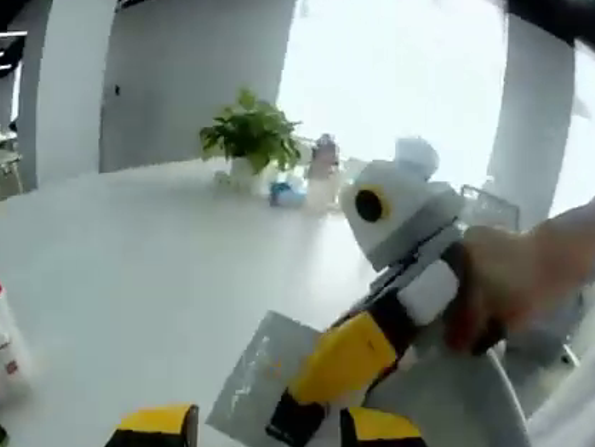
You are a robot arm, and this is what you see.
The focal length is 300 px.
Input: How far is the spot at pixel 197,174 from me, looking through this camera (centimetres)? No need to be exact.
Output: 125 cm, roughly.
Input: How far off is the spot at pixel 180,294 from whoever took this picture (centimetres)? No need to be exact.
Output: I'd say 45 cm.
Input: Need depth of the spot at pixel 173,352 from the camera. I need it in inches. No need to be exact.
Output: The spot at pixel 173,352 sits about 13 in away.
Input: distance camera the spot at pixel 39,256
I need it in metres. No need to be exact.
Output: It's roughly 0.44 m from the lens.
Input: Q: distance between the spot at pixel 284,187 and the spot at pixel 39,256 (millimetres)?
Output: It's about 789 mm.
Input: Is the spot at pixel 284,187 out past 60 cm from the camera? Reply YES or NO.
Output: YES
